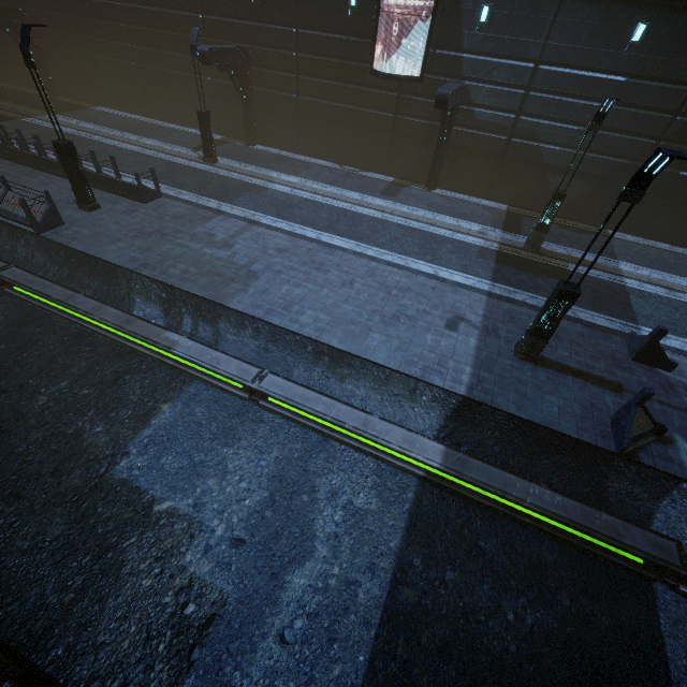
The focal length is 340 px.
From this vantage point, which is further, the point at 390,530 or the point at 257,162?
the point at 257,162

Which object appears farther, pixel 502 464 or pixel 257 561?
pixel 502 464

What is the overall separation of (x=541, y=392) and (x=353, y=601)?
22.4ft

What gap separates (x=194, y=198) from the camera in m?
15.9

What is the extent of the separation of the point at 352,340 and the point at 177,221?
31.5 feet

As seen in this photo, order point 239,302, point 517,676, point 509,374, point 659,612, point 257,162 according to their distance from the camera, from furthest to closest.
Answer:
point 257,162 > point 239,302 > point 509,374 > point 659,612 > point 517,676

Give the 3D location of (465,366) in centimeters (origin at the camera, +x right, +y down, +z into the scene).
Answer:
(344, 65, 969)

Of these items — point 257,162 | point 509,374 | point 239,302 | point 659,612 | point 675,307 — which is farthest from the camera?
point 257,162

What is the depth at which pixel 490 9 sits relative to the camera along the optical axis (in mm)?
14648

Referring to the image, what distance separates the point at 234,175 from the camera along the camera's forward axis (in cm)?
1836

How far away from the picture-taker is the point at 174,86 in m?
22.4

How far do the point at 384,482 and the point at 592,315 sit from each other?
9701 millimetres

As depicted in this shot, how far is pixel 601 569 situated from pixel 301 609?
6323mm

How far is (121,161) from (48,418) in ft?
51.7

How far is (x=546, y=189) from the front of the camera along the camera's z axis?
17.9 meters

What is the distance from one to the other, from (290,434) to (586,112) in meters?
18.7

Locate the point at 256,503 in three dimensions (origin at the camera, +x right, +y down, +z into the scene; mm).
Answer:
(-1930, 3540, 7578)

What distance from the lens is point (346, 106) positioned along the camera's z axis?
19062mm

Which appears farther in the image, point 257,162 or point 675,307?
point 257,162

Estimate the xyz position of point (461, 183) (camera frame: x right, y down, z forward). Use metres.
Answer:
(6.60, -9.01, 19.28)

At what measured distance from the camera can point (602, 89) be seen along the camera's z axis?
1470 cm

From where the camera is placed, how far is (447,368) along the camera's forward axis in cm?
956

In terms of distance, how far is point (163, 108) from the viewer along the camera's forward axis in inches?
941
